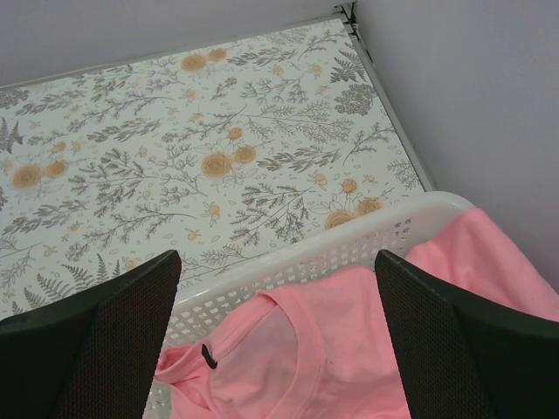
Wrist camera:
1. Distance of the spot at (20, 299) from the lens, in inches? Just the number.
15.3
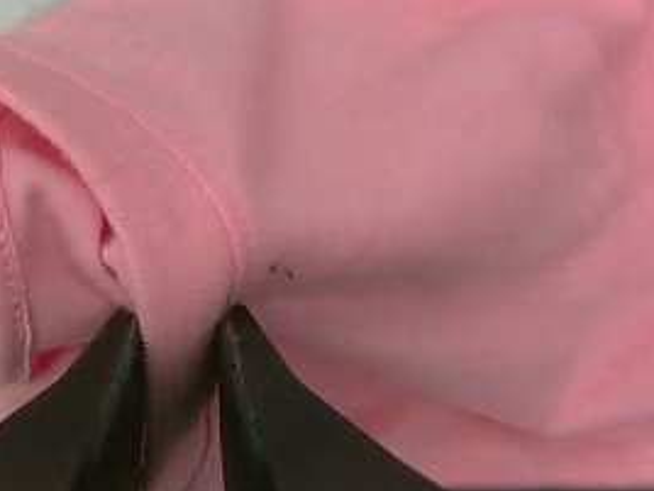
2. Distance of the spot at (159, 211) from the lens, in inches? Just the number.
5.1
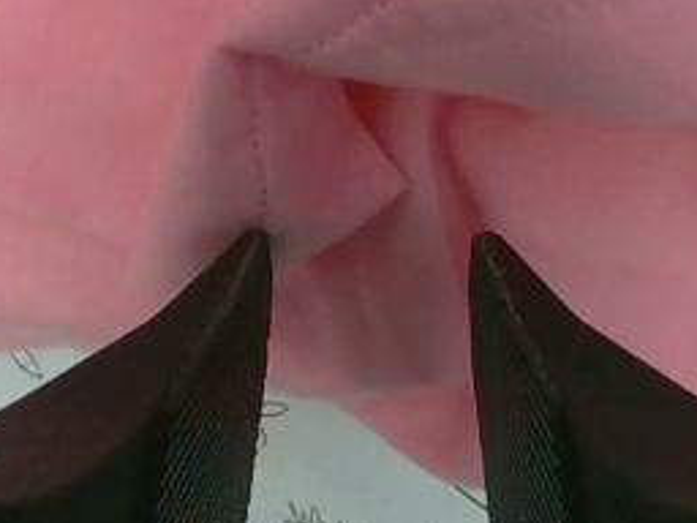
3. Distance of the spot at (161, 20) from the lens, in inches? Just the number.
6.1
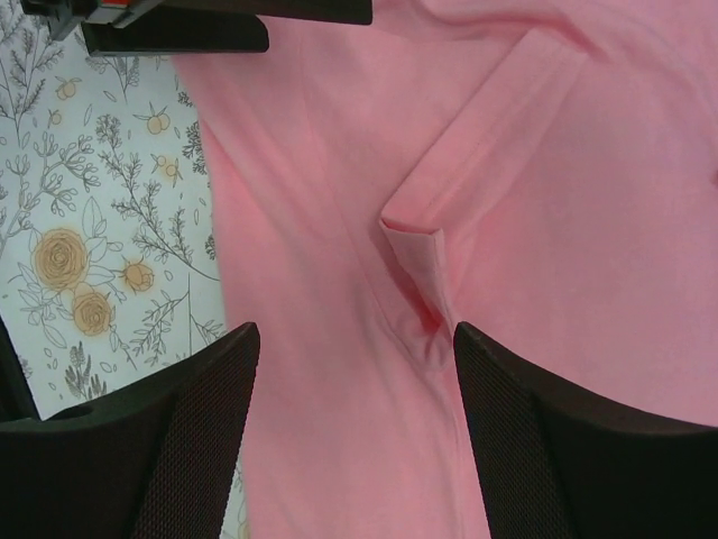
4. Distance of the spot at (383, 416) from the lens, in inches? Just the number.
9.5
